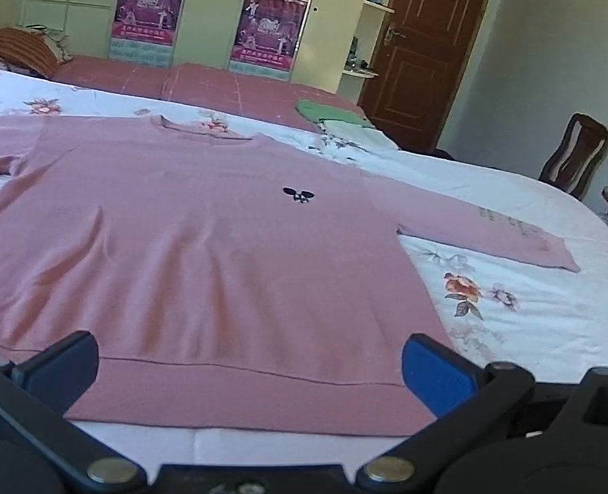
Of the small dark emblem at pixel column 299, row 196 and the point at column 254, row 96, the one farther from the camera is the point at column 254, row 96.
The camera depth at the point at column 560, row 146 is 256.6 cm.
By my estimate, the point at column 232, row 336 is 37.3 cm from the camera.
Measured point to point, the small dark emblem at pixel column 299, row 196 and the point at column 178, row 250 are 23.0 cm apart.
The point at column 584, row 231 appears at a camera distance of 87.3 cm.
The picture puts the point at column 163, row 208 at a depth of 50.7 cm.
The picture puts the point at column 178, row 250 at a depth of 44.9 cm.
